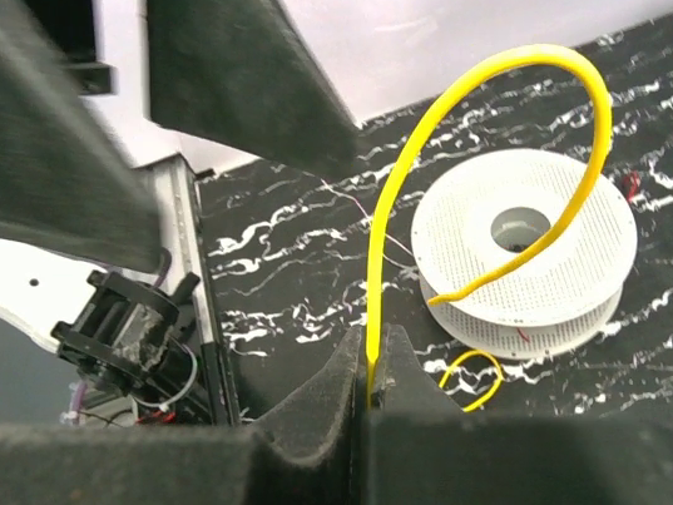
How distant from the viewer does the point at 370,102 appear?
0.720m

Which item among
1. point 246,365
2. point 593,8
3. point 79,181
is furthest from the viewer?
point 593,8

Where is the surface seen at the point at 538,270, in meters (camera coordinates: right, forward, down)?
(0.173, 0.448, 0.015)

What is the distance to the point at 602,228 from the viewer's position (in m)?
0.452

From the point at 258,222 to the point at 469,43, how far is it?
1.190ft

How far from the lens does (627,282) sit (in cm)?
48.8

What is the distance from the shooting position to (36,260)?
424 mm

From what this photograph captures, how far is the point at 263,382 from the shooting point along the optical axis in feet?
1.723

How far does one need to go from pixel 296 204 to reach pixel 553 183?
0.968 feet

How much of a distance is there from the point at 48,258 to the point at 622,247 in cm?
45.4

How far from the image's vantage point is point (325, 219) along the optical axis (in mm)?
627

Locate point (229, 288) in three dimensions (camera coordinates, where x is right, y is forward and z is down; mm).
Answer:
(-112, 602, 40)

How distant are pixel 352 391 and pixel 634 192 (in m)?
0.558

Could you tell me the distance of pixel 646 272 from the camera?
49.0 centimetres

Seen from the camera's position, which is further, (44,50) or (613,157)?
(613,157)

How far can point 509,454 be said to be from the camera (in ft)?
0.102

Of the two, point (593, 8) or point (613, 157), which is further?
point (593, 8)
